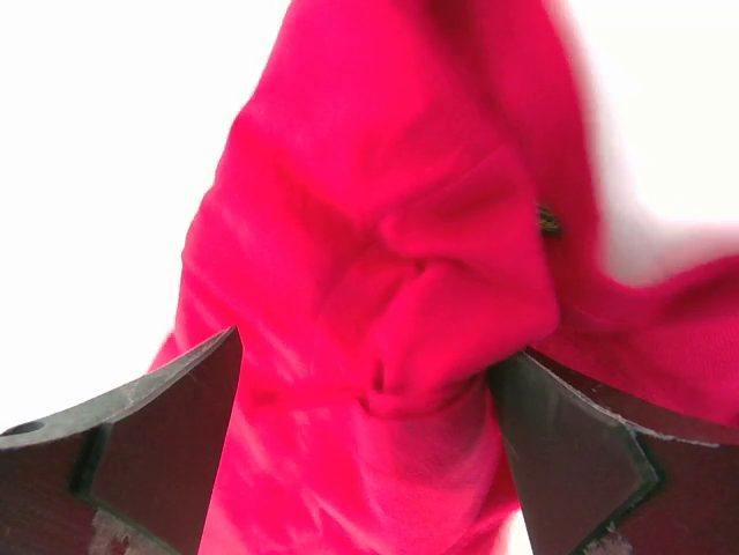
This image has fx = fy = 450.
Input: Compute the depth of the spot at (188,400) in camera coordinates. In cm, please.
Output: about 10.7cm
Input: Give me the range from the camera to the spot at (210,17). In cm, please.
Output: about 16.7cm
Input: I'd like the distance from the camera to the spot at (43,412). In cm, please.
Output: about 27.0cm
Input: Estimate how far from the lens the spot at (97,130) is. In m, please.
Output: about 0.201m
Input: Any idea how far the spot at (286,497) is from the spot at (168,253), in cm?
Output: about 11.6cm
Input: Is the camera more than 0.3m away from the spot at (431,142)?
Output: no
